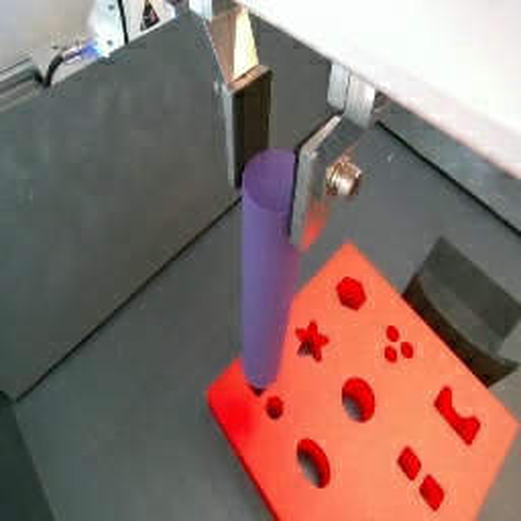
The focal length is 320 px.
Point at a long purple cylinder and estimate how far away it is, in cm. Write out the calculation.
Pixel: (261, 275)
Edges: (243, 269), (296, 270)
Apparent size = sqrt((296 - 243)**2 + (270 - 269)**2) = 53 px
True size ~ 3.0 cm
Depth = focal length * true size / apparent size = 320 * 3.0 / 53 = 18.1 cm
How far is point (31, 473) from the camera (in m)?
0.333
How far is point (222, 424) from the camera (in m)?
0.318
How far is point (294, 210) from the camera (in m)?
0.139
